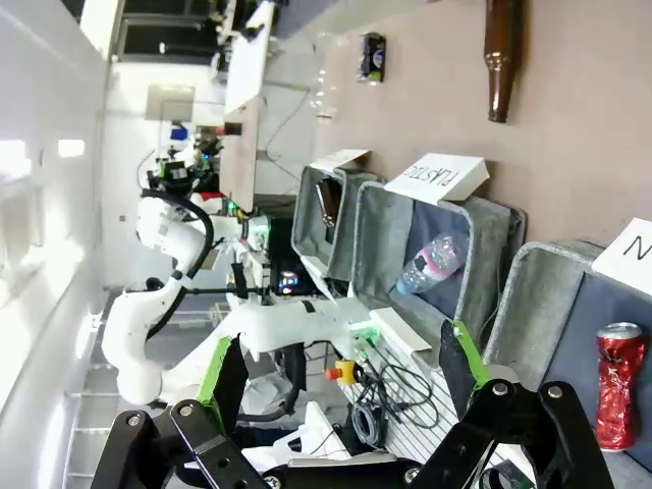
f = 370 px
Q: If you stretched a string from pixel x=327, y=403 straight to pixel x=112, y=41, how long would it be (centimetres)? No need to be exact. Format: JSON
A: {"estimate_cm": 585}
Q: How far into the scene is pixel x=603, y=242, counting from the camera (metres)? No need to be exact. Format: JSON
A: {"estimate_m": 0.33}
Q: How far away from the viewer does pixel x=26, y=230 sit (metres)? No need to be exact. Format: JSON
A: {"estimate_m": 2.42}
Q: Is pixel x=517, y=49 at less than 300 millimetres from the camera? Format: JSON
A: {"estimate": false}
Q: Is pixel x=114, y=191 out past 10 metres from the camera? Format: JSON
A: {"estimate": false}
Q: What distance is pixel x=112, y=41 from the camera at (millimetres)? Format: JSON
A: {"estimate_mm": 4356}
